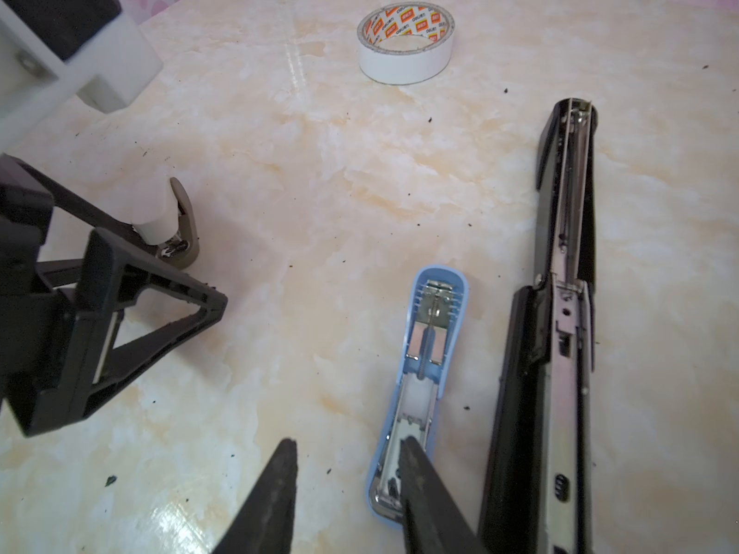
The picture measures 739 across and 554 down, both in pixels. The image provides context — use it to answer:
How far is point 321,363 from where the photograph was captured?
175mm

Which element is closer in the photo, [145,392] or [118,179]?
[145,392]

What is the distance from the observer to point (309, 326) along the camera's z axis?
18.6 centimetres

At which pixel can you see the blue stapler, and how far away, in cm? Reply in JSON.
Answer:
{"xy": [420, 365], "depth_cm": 15.6}

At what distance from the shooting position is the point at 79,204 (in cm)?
15.5

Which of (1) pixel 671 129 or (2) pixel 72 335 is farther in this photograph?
(1) pixel 671 129

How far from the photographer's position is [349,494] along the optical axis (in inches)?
5.75

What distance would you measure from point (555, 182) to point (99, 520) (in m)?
0.299

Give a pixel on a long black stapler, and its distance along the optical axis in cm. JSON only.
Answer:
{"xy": [561, 312], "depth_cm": 15.5}

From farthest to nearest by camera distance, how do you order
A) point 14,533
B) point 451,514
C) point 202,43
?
point 202,43
point 14,533
point 451,514

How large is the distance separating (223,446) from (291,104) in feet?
0.893

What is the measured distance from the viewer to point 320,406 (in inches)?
6.48

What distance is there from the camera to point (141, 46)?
4.29 inches

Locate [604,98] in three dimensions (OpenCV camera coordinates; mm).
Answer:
(187, -135, 266)

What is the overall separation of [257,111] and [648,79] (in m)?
0.335

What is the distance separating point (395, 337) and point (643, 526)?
4.97 inches

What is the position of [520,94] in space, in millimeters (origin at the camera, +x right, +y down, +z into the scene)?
(127, -145, 275)

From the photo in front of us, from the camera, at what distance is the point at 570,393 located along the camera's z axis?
13.7 centimetres

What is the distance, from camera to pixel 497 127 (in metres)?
0.257
